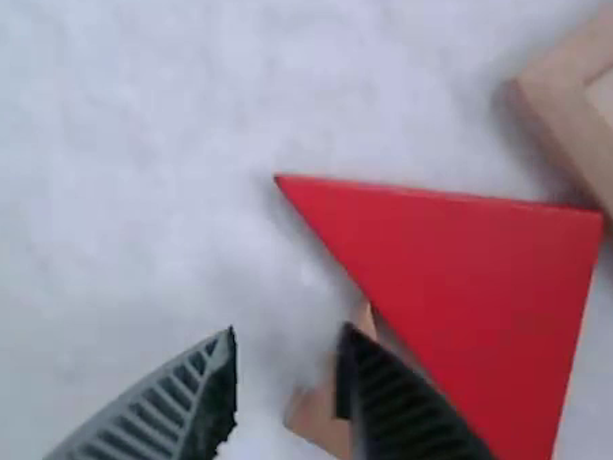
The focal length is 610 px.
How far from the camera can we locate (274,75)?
134 mm

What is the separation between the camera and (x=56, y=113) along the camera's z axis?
13.5 cm

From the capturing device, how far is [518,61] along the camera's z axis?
0.133m

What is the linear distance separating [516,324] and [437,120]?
47 mm

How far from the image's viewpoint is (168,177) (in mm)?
136

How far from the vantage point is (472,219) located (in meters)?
0.131

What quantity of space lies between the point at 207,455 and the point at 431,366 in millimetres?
55

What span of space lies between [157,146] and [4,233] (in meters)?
0.041

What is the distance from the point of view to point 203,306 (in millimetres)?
140

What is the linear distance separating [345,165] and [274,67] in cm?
2.6

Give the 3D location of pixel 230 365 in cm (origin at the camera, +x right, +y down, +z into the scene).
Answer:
(-1.4, 2.6, 11.6)

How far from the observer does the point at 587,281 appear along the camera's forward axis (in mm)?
132

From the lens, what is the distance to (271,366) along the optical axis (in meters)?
0.141

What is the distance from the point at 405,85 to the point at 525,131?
0.027m

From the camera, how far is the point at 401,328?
0.134 m

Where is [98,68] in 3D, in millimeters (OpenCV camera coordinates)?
(-46, -35, 134)

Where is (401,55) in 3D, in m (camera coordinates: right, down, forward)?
(0.020, -0.037, 0.133)

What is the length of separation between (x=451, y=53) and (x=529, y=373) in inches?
2.76
